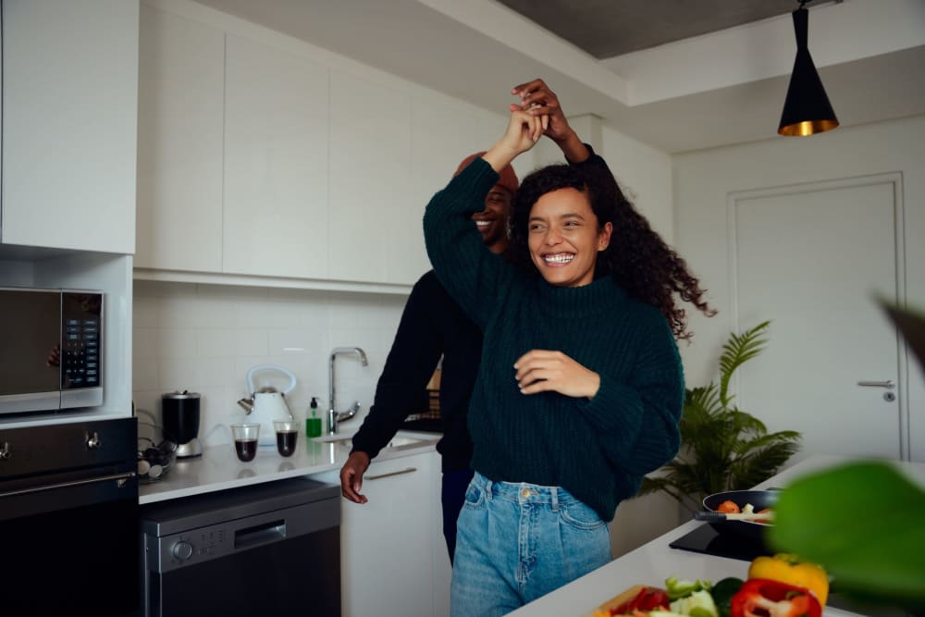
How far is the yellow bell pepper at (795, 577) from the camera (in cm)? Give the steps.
Endpoints: (753, 560), (829, 590)
Physical span ≈ 7.9 cm
Span in the image = sqrt((829 - 753)^2 + (590 - 560)^2) = 82 px
Focal length ≈ 760 px
Depth = focal length * physical span / span in the image = 760 * 7.9 / 82 = 73.2 cm
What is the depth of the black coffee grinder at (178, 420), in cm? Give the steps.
Endpoints: (180, 391), (181, 458)
Physical span ≈ 23.5 cm
Span in the image = sqrt((181 - 180)^2 + (458 - 391)^2) = 67 px
Depth = focal length * physical span / span in the image = 760 * 23.5 / 67 = 266.6 cm
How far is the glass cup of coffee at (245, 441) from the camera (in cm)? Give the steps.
Endpoints: (245, 424), (245, 462)
Physical span ≈ 12.8 cm
Span in the image = 462 - 424 = 38 px
Depth = focal length * physical span / span in the image = 760 * 12.8 / 38 = 256.0 cm
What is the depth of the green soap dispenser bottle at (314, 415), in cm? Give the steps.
Endpoints: (314, 396), (313, 438)
Physical span ≈ 17.4 cm
Span in the image = sqrt((314 - 313)^2 + (438 - 396)^2) = 42 px
Depth = focal length * physical span / span in the image = 760 * 17.4 / 42 = 314.9 cm
